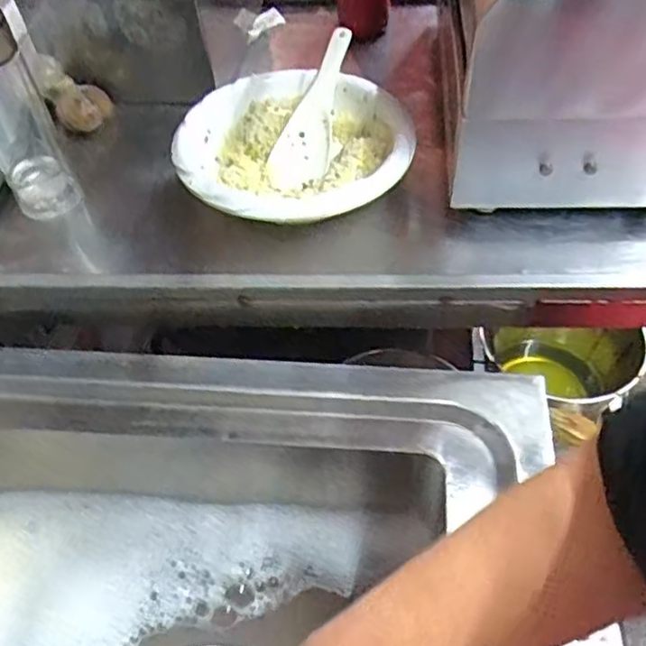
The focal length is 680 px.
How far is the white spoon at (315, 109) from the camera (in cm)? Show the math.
Edges: (351, 30), (272, 188)
True size across the view ≈ 18.9 cm
Size in pixels = √((351 − 272)² + (188 − 30)²) = 177 px
Distance from the camera = focal length × true size ÷ size in pixels = 680 × 18.9 ÷ 177 = 72.6 cm
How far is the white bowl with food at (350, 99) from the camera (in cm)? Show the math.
Edges: (171, 145), (417, 145)
True size across the view ≈ 25.2 cm
Size in pixels = 417 − 171 = 246 px
Distance from the camera = focal length × true size ÷ size in pixels = 680 × 25.2 ÷ 246 = 69.7 cm
